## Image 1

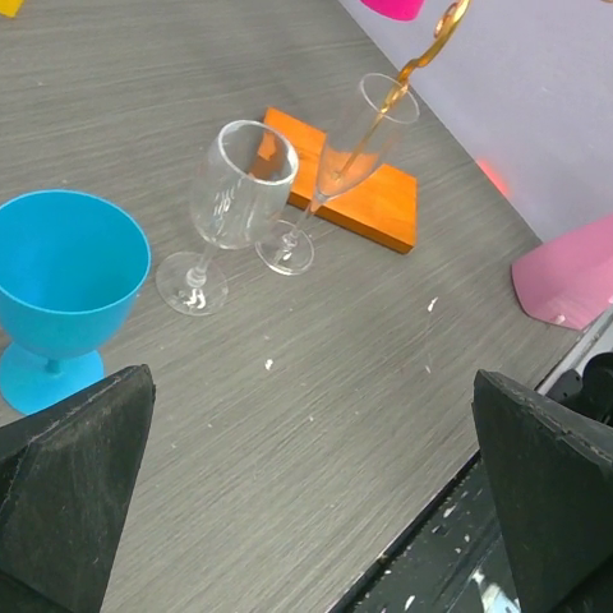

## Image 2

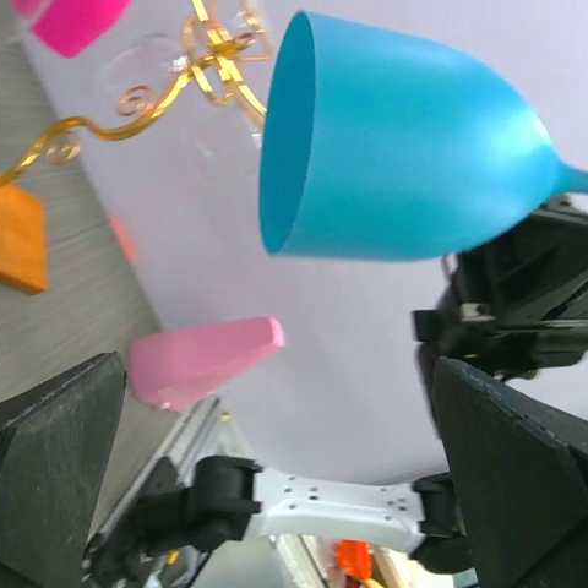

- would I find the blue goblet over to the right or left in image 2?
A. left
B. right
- B
